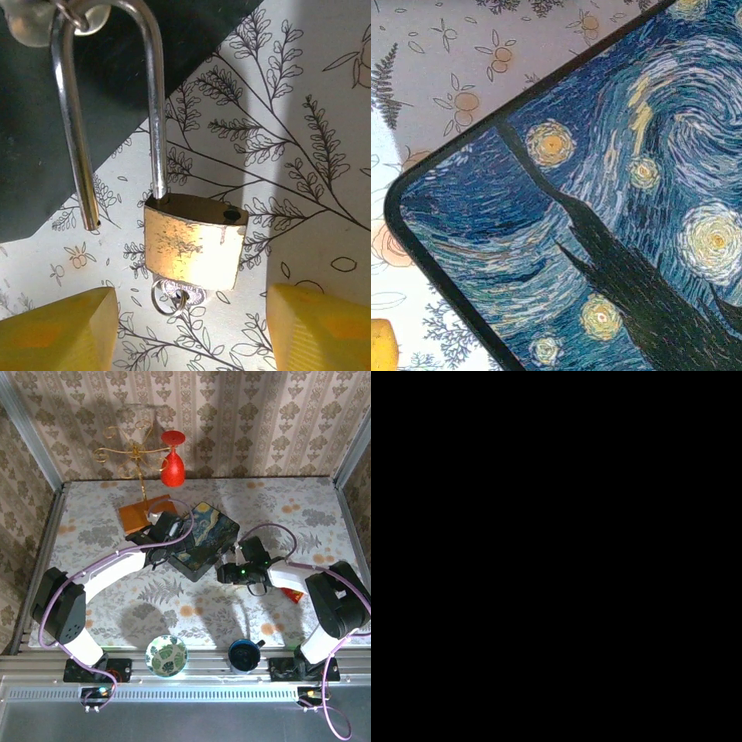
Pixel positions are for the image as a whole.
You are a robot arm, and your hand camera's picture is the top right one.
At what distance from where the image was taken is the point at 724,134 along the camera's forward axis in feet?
0.511

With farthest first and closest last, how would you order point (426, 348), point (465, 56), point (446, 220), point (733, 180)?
1. point (465, 56)
2. point (426, 348)
3. point (733, 180)
4. point (446, 220)

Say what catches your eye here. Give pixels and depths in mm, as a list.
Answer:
- painted box (680, 201): 146 mm

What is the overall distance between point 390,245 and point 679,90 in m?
0.159

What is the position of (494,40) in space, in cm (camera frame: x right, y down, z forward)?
(-3.6, -8.6, 23.6)

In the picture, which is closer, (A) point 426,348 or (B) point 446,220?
(B) point 446,220

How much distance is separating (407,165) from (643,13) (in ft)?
0.461

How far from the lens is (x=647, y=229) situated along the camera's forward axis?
142 mm

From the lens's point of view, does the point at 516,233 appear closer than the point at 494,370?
Yes

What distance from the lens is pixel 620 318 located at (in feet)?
0.440

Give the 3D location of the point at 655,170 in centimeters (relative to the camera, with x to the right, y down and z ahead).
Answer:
(3.8, -0.6, 14.6)

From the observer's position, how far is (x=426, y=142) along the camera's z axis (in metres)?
0.217

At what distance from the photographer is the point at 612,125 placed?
0.146 meters

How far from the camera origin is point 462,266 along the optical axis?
0.417ft

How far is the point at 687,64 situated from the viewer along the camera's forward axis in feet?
0.518

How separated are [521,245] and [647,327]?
2.09 inches

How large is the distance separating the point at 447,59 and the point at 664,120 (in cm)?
13.8

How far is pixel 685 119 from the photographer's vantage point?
15.3 centimetres
